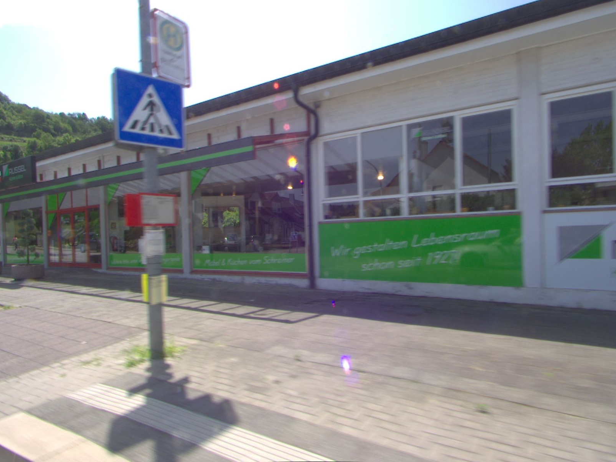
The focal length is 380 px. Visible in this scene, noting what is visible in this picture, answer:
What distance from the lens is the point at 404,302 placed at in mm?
6984

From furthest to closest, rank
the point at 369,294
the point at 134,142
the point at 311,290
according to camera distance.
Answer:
the point at 311,290, the point at 369,294, the point at 134,142

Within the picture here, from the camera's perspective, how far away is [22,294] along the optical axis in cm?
871

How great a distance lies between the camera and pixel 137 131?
4.05 m

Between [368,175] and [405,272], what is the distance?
3.48 m

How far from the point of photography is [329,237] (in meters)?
8.65

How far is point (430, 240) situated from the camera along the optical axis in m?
7.42

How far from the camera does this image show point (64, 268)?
1387 centimetres

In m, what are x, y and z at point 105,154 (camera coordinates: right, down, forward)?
(-7.20, -2.61, 13.61)

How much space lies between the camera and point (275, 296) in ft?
26.4

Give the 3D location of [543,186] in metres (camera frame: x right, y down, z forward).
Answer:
(4.02, -0.73, 6.40)

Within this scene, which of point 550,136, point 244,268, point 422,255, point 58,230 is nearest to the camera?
point 550,136

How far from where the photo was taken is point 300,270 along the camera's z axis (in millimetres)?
9176

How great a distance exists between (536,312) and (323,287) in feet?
14.1

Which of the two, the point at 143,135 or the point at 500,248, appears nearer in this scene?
the point at 143,135

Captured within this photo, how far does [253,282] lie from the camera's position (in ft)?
32.3

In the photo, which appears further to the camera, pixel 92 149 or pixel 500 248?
pixel 92 149

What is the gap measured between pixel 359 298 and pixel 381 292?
55cm

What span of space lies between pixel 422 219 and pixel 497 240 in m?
1.41

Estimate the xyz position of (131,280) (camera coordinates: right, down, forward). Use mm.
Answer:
(-5305, 1414, 11407)

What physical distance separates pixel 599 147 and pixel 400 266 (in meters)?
9.28

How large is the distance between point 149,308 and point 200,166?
294 cm

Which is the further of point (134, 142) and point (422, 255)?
point (422, 255)
